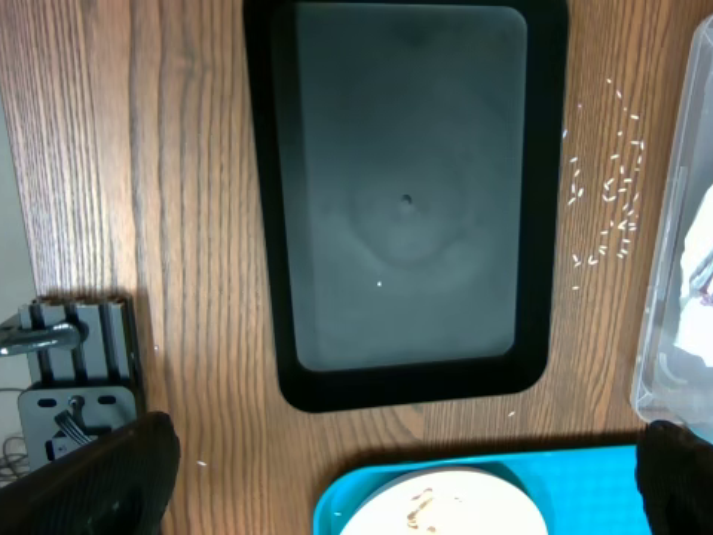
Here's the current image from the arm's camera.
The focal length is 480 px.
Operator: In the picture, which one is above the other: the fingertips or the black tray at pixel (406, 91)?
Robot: The black tray at pixel (406, 91) appears above the fingertips in the picture.
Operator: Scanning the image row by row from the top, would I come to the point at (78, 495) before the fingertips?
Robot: No.
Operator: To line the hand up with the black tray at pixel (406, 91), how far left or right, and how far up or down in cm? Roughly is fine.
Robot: Adjust 0 centimeters to the left and 4 centimeters up.
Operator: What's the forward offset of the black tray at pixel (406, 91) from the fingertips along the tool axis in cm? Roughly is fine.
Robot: Around 26 centimeters forward.
